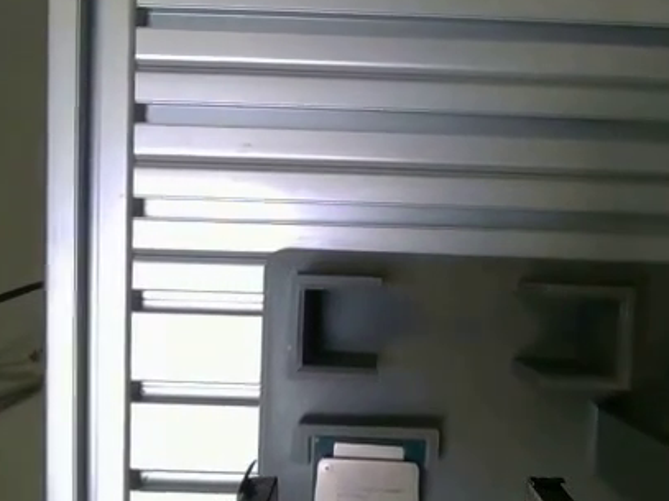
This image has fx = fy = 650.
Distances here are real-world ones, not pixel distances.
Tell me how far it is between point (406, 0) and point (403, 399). 169 millimeters
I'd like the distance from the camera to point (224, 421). 280 millimeters
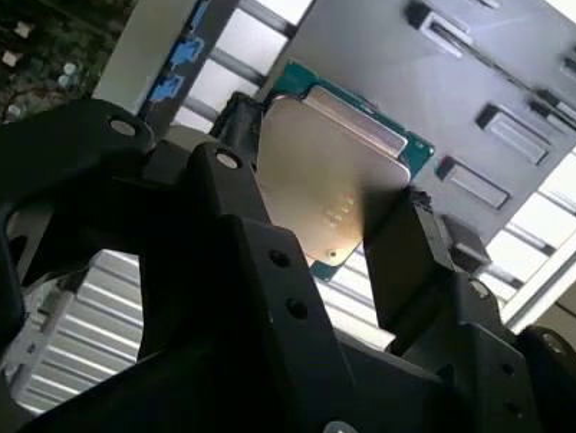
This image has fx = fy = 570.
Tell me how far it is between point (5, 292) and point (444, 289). 85 millimeters
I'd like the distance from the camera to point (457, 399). 87 millimeters
